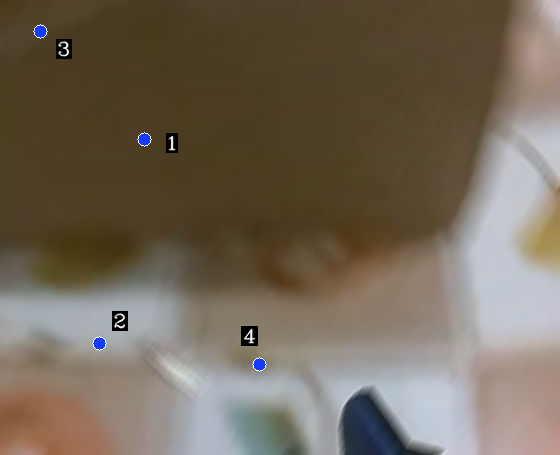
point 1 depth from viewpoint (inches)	5.7
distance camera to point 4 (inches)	6.3
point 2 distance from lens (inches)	6.6
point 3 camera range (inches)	4.3
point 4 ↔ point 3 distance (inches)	4.7
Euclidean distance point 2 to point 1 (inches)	3.0
